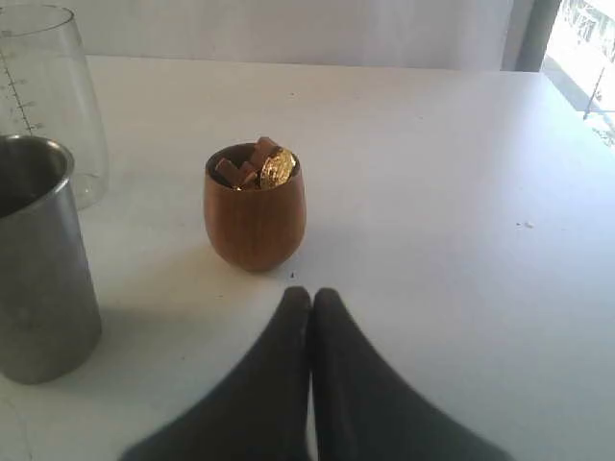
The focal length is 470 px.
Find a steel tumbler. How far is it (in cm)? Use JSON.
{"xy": [38, 279], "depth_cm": 23.9}
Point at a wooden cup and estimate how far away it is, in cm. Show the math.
Location: (255, 216)
Opposite edges: (204, 207), (305, 207)
Apparent size = 305 - 204 = 101 px
True size ≈ 7.0 cm
Depth = focal length × true size / apparent size = 470 × 7.0 / 101 = 32.6 cm
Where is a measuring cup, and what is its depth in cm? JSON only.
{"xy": [53, 96], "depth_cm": 36.0}
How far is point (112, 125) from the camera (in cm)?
54.9
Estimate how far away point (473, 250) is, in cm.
37.4
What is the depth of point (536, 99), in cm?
62.1
